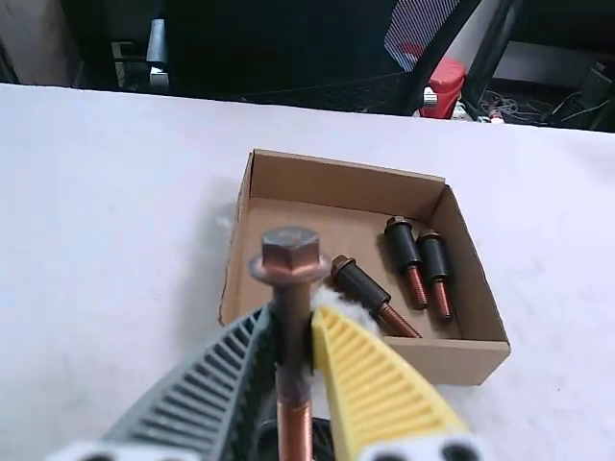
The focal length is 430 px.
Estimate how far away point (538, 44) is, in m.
2.004
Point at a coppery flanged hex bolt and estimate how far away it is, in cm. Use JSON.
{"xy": [291, 263], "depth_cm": 10.7}
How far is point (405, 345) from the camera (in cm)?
22.9
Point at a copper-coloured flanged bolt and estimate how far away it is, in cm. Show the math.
Position in the image: (349, 278)
Opposite edges: (367, 308), (384, 291)
Span in the image = √((384 - 367)² + (308 - 291)²) = 24 px
Actual span ≈ 1.7 cm
Distance = focal length · actual span / span in the image = 430 · 1.7 / 24 = 30.5 cm
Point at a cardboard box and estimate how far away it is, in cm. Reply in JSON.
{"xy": [344, 201], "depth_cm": 35.6}
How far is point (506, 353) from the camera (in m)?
0.238
